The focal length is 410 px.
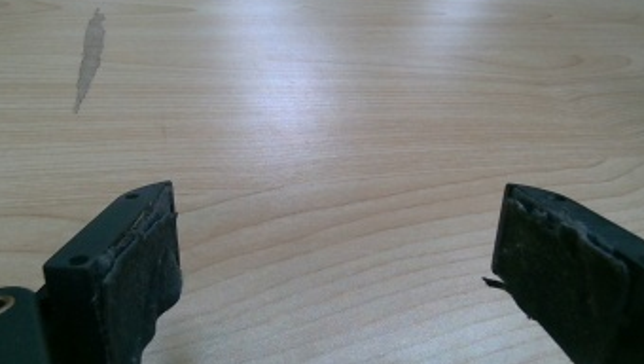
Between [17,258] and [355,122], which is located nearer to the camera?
[17,258]

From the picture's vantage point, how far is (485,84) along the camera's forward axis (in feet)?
0.797

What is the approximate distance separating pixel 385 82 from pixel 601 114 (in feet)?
0.415

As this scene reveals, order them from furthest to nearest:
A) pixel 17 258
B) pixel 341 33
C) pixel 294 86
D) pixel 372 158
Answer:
pixel 341 33 → pixel 294 86 → pixel 372 158 → pixel 17 258

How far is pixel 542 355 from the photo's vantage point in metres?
0.131

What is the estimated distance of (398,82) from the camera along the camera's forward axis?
0.227m

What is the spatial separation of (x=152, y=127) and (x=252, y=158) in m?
0.044

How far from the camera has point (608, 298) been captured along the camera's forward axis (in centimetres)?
6.8

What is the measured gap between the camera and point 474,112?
0.220 meters

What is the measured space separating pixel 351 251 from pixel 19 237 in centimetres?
10.8

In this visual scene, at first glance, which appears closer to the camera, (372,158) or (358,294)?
(358,294)

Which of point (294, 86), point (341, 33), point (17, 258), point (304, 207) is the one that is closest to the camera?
point (17, 258)

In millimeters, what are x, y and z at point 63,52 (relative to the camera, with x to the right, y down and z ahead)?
(-123, -62, 189)

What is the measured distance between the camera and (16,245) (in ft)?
0.393

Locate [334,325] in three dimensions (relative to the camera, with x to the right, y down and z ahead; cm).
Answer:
(0.4, 4.3, 12.4)

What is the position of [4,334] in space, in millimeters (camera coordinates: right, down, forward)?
(-44, 21, 52)

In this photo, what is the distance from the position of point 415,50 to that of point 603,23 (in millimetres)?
197

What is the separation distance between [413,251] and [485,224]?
3.6 cm

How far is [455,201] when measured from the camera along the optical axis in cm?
17.1

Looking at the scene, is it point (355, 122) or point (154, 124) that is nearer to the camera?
point (154, 124)

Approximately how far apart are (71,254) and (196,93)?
0.137 meters

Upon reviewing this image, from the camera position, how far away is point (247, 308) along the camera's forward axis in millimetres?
122

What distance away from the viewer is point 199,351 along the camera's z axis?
110 mm
